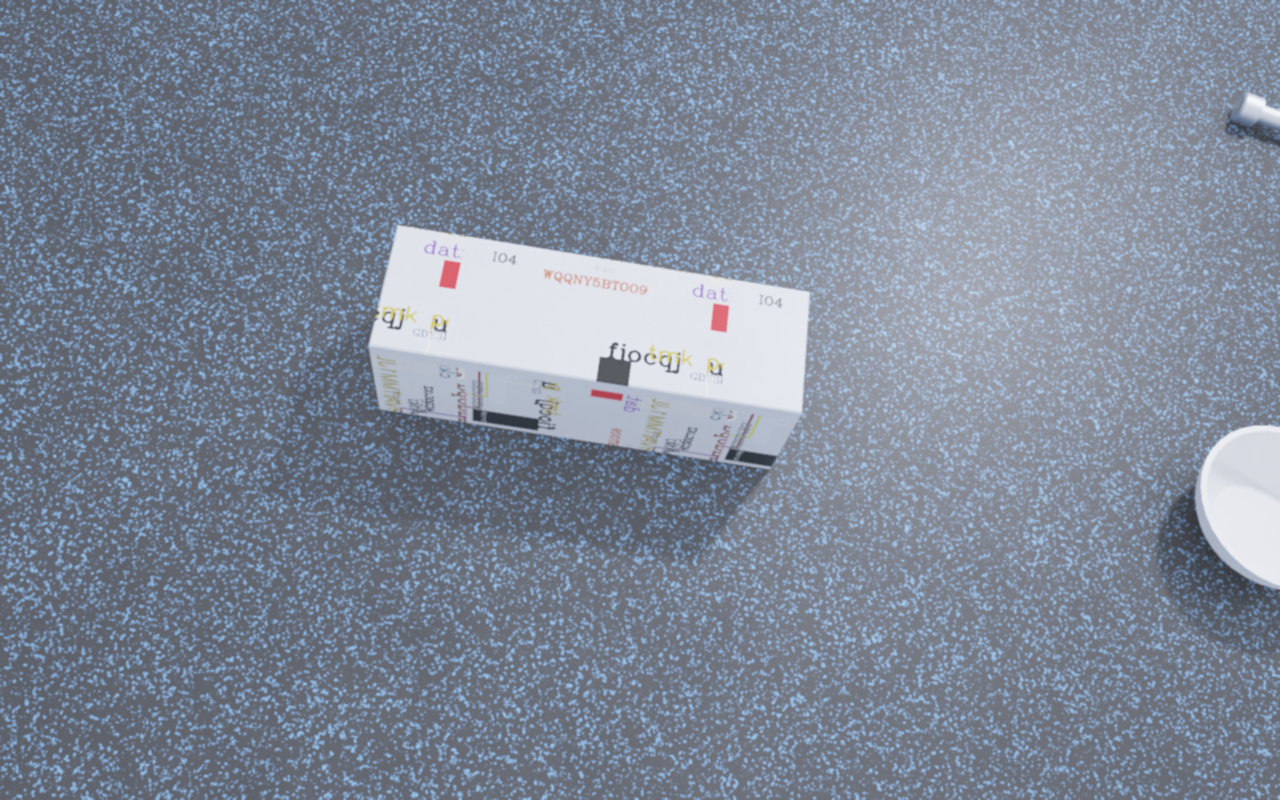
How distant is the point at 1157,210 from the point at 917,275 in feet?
0.530

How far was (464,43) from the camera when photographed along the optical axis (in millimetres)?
728

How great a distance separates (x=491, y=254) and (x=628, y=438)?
114 mm

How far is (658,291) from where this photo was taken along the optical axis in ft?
1.935

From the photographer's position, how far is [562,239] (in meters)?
0.679

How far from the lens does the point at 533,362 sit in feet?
1.858

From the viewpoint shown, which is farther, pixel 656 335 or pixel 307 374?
pixel 307 374

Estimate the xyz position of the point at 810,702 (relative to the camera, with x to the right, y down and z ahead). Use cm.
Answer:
(8.1, 14.3, 58.7)

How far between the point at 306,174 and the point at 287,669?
10.67 inches

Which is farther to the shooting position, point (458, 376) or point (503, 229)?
point (503, 229)

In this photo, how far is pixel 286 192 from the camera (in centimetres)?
67.1

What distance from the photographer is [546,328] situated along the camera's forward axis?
0.574m

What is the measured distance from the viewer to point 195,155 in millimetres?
674

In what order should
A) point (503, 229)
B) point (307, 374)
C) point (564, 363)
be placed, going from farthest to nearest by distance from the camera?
point (503, 229) > point (307, 374) > point (564, 363)

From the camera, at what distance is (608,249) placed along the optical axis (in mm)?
680

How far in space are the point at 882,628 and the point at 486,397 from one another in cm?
22.3

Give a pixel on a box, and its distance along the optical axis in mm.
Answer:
(589, 348), 573 mm

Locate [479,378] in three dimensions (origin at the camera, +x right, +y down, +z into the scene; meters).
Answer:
(-0.075, -0.010, 0.578)
